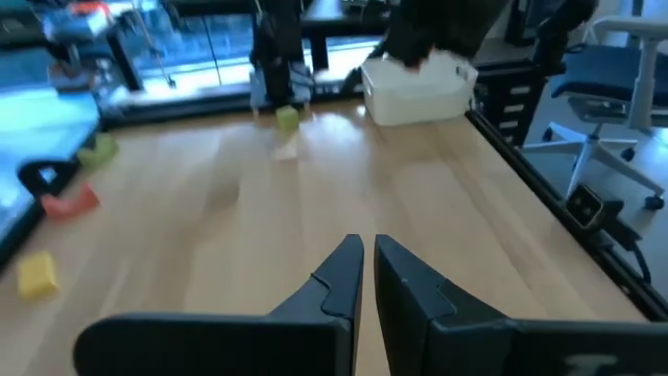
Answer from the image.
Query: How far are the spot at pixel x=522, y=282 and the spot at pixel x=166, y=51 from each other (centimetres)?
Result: Around 262.0 centimetres.
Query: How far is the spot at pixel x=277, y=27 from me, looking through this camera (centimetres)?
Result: 60.7 centimetres from the camera.
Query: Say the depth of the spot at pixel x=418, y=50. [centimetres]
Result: Roughly 46.0 centimetres from the viewpoint.
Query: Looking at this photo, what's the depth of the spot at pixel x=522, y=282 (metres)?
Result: Its depth is about 0.372 metres.
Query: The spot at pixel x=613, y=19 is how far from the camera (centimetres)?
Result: It's 118.0 centimetres away.
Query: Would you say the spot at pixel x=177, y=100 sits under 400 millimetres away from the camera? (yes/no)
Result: No
